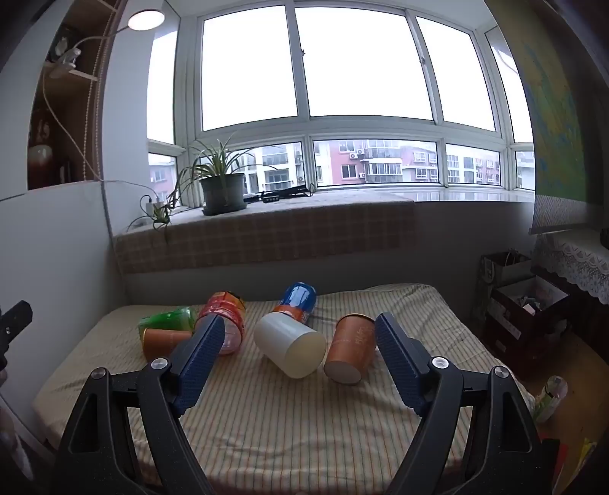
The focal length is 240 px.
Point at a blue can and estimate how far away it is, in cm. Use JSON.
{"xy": [299, 299], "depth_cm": 40.6}
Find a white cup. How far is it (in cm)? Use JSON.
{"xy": [288, 342], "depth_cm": 27.7}
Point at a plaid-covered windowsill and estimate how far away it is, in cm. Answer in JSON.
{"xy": [352, 221], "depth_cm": 58.4}
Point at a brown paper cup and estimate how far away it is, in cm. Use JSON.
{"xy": [354, 341], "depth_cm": 28.0}
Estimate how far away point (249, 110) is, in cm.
116.0
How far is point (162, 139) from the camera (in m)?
0.992
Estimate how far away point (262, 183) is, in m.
1.308
